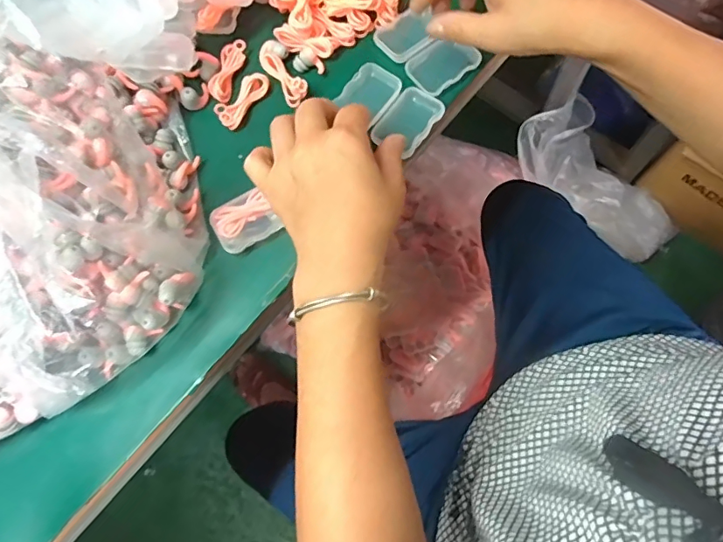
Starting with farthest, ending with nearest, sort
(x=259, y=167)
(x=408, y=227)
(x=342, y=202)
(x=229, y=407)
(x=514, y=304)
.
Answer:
(x=229, y=407) > (x=408, y=227) > (x=514, y=304) > (x=259, y=167) > (x=342, y=202)

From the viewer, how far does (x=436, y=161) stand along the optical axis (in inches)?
31.38

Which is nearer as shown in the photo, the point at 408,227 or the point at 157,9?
the point at 157,9

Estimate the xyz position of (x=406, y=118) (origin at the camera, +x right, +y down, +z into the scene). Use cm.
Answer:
(3.4, -11.6, 37.2)

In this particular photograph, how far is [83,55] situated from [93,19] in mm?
25

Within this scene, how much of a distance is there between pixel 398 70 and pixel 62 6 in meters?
0.239

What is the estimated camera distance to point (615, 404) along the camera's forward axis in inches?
12.19

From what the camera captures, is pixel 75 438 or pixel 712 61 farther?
pixel 75 438

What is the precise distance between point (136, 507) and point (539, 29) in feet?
3.520

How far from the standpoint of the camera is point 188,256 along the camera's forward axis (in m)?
0.339

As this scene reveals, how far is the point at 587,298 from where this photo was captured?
0.479 metres

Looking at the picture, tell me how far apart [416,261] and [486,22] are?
50.4 centimetres

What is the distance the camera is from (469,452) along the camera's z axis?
394mm

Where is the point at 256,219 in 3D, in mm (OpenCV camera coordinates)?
(-73, -36, 352)

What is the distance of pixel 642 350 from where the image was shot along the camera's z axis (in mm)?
373

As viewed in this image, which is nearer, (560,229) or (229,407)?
(560,229)

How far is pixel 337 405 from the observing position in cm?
25.9

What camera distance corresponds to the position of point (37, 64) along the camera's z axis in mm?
333

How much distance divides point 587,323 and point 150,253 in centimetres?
38.6

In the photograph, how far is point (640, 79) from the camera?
311mm

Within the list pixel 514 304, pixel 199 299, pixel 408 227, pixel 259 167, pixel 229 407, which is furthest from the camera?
pixel 229 407

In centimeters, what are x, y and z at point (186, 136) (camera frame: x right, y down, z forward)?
(-13.1, -10.2, 38.3)

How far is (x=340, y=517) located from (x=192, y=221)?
0.226m
